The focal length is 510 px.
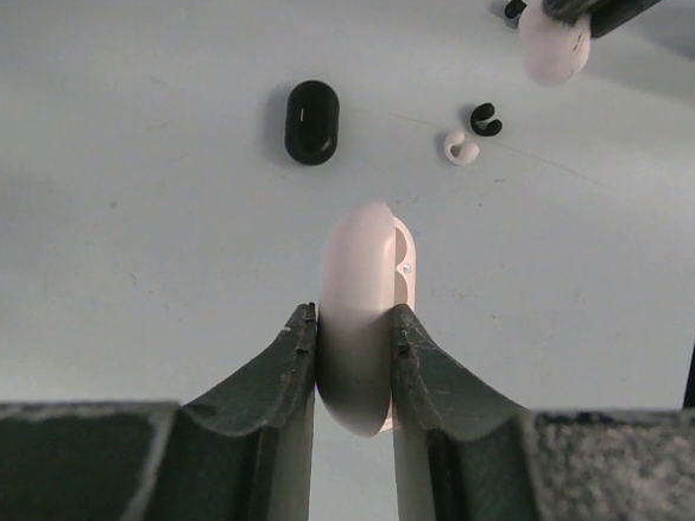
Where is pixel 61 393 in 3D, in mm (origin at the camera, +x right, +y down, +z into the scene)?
(-196, 91, 356)

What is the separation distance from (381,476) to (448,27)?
0.359 metres

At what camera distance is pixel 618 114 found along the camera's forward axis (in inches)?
16.52

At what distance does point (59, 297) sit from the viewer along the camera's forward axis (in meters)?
0.368

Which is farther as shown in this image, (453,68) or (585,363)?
(453,68)

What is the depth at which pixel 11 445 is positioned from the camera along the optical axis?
1.31 inches

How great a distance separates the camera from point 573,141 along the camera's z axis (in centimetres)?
41.2

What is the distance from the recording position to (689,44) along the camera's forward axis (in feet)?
1.433

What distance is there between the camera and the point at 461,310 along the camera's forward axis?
0.381m

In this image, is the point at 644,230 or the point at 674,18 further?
the point at 674,18

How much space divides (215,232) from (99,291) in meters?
0.092

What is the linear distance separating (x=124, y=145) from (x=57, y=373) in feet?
0.562

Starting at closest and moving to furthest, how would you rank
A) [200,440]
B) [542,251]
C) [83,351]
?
[200,440] < [83,351] < [542,251]

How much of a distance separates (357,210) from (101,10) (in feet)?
1.253

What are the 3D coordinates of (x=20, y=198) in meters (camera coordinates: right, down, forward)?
(-0.239, -0.045, 0.379)

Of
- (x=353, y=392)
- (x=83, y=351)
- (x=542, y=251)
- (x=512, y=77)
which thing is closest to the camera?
(x=353, y=392)

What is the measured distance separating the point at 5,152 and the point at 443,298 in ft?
1.131

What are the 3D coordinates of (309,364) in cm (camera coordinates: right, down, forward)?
(-0.8, 2.2, 10.9)

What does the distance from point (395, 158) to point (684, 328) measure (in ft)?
0.863

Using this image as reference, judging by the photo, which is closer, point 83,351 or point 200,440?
point 200,440

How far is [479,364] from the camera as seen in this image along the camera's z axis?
0.375 meters

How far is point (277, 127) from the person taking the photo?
400mm

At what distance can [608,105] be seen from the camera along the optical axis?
421 millimetres
